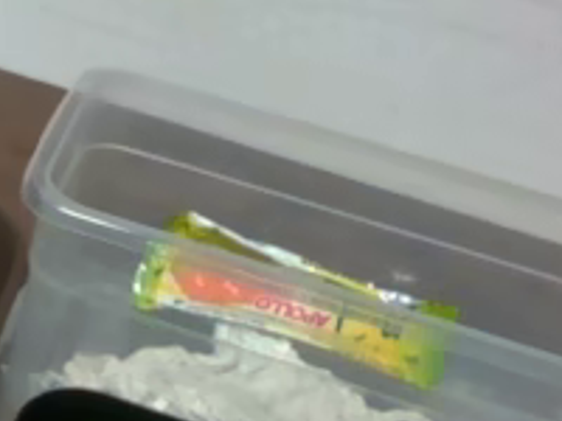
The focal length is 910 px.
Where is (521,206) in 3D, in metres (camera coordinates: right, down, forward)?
(0.098, -0.002, 0.433)

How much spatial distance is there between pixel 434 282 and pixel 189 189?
113 mm

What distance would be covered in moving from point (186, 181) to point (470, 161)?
0.914 ft

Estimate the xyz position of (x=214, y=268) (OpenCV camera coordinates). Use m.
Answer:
(-0.022, 0.019, 0.303)

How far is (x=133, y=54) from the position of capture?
606 mm

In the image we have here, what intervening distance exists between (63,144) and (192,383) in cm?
9.8

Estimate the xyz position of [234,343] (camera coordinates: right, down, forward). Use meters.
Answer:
(-0.017, 0.046, 0.323)

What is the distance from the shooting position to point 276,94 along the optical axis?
61.6cm

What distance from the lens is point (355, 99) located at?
2.024ft

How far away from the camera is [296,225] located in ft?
1.357

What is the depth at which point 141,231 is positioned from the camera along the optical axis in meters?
0.295

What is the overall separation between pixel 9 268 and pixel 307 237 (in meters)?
0.133

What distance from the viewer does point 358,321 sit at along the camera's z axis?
0.318 meters

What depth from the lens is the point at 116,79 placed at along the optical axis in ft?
1.258

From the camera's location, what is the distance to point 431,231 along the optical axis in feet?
1.390

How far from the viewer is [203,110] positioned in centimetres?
39.7

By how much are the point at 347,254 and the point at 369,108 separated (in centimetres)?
21.8
